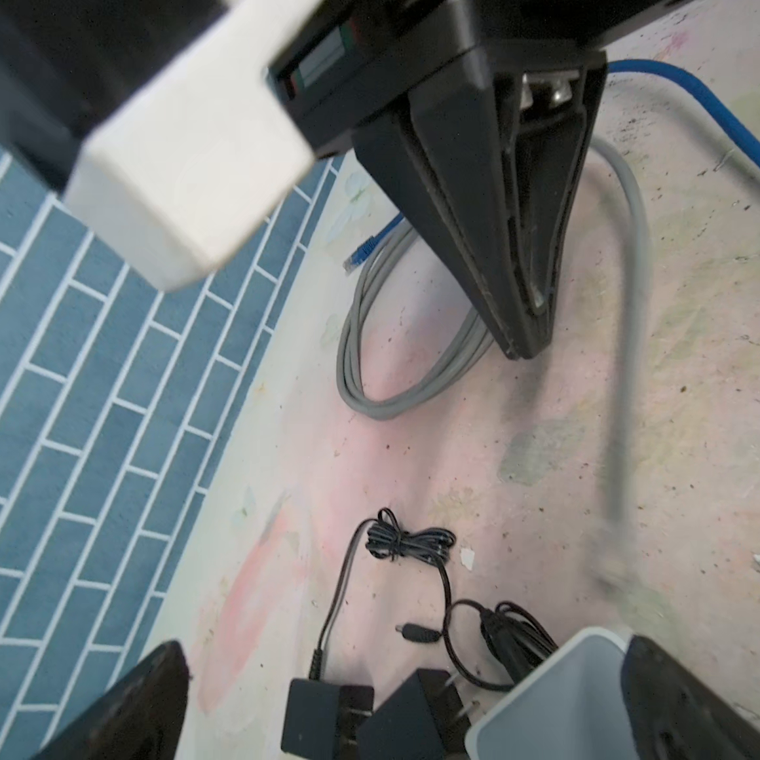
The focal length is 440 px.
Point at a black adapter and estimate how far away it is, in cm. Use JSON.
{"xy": [419, 725], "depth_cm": 19.6}
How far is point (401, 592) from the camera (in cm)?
26.7
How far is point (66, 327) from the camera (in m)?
0.47
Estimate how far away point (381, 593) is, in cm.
27.7
